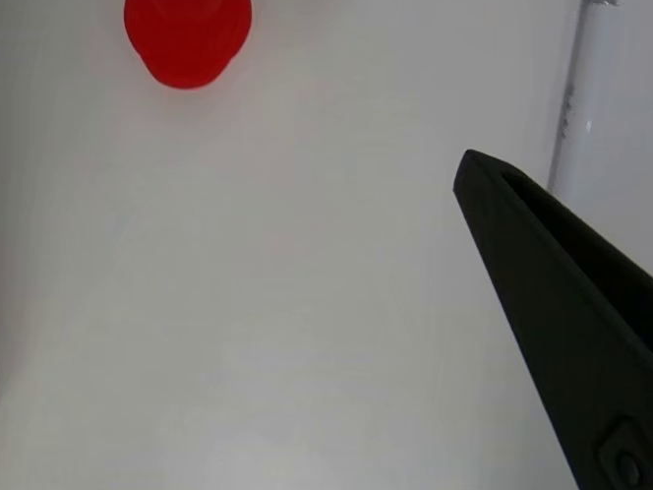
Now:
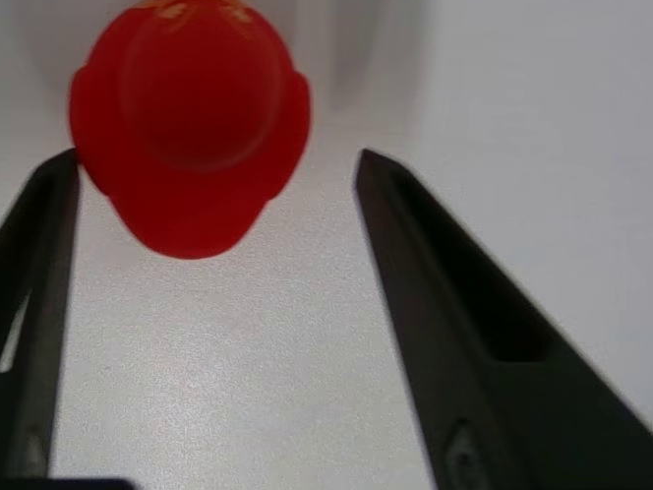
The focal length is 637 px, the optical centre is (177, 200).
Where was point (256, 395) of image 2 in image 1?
[243, 209]
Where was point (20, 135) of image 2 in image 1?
[101, 44]
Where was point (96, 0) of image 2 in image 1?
out of view
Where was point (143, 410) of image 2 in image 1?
[172, 219]
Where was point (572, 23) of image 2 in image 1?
out of view
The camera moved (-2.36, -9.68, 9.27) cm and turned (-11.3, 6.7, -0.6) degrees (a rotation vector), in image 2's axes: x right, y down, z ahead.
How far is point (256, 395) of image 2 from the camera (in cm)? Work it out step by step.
Match in image 1: (243, 209)
Lens distortion: small
Corrected for the turn = (243, 209) rotated by (11.3, -6.7, 0.6) degrees = (169, 83)
Disparity in y = 83 - 395 = -312 px
Pixels from centre = 83 - 200 = -117 px
Depth = (focal length · move down - pixels from centre · move ahead) / disparity = (637 · (-9.68) - (-117) · 9.27) / (-312) = (-6166.16 - (-1084.59)) / (-312) = -5081.57 / (-312) = 16.3 cm
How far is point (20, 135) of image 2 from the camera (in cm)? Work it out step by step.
Match in image 1: (101, 44)
Lens distortion: small
Corrected for the turn = (101, 44) rotated by (11.3, -6.7, 0.6) degrees = (18, -105)
Disparity in y = -105 - 135 = -240 px
Pixels from centre = -105 - 200 = -305 px
Depth = (focal length · move down - pixels from centre · move ahead) / disparity = (637 · (-9.68) - (-305) · 9.27) / (-240) = (-6166.16 - (-2827.35)) / (-240) = -3338.81 / (-240) = 13.9 cm
